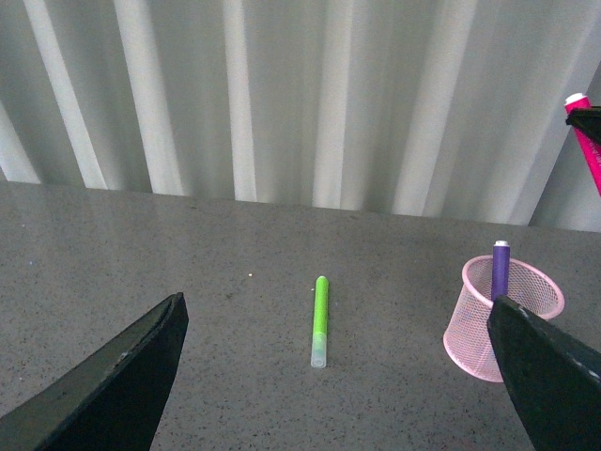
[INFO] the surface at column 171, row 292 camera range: 472 millimeters
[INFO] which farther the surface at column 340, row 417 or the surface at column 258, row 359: the surface at column 258, row 359
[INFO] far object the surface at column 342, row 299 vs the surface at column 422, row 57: the surface at column 422, row 57
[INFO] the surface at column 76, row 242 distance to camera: 558 millimeters
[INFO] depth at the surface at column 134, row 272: 502 millimeters
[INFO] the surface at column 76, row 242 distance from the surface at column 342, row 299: 404 millimeters
